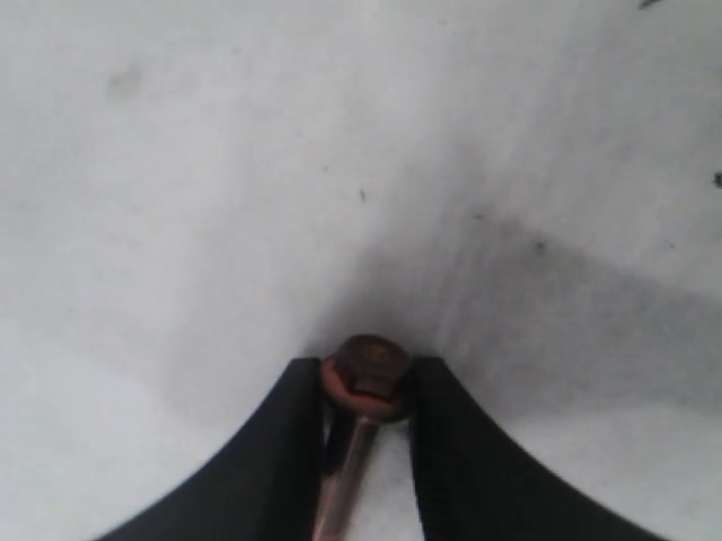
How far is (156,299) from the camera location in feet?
0.403

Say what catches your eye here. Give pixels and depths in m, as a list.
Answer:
- rusty hex-head steel bolt (363,383): 0.103 m

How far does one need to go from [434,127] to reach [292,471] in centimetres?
6.5

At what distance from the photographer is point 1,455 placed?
0.139 metres

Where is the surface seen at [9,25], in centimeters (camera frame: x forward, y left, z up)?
(11.3, 7.1, 4.4)

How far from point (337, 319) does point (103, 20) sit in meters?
0.075

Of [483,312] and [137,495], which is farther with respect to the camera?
[137,495]

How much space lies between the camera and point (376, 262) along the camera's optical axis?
114mm

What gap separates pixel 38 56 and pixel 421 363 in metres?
0.099

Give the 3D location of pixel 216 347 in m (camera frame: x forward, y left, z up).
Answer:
(0.124, 0.032, -0.022)

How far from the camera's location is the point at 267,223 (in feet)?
0.378

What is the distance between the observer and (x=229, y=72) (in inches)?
4.28

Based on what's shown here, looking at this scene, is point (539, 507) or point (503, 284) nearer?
point (539, 507)

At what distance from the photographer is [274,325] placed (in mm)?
121

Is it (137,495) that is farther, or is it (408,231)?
(137,495)

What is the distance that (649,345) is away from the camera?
11.1 centimetres

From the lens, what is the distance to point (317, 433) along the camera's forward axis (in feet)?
0.335

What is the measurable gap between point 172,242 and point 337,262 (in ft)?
0.118
